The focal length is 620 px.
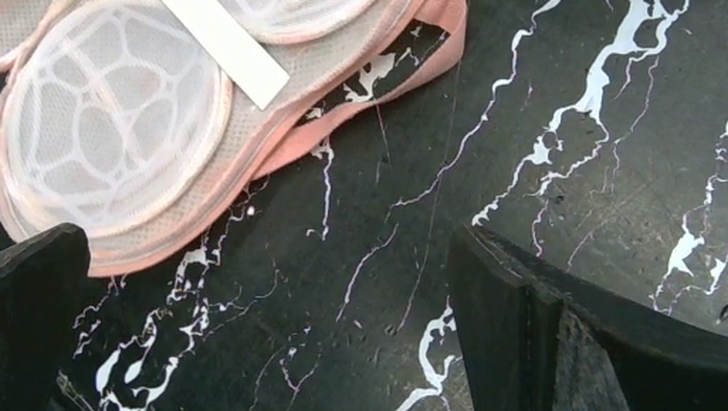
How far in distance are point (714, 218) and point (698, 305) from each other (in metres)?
0.033

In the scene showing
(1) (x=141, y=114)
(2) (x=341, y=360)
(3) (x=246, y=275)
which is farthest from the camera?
(1) (x=141, y=114)

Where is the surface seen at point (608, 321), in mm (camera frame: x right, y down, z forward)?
(34, 16, 91)

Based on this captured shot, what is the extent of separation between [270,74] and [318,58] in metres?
0.027

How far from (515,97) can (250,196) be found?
138 mm

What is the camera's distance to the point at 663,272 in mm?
253

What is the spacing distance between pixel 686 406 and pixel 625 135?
21.4 centimetres

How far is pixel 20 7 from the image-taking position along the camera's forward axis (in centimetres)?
36.0

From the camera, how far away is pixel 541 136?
273 mm

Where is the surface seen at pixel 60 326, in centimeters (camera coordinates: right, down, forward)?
(-6.4, 2.6, 12.5)

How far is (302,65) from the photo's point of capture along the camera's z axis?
0.980ft

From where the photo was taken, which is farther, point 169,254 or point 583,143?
point 169,254

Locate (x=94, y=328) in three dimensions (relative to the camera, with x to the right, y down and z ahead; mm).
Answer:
(-153, 70, 339)

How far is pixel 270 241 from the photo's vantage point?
0.309 m

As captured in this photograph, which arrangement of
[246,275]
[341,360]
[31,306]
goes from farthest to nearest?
[246,275] → [341,360] → [31,306]

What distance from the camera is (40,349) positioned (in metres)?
0.115

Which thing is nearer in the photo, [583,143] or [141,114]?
[583,143]

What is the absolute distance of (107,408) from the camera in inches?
12.97

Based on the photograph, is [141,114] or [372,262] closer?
[372,262]

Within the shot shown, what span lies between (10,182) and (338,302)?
0.673ft

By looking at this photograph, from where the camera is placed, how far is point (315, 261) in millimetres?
300

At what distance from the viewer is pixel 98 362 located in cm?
33.5

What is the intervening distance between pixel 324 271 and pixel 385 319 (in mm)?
37
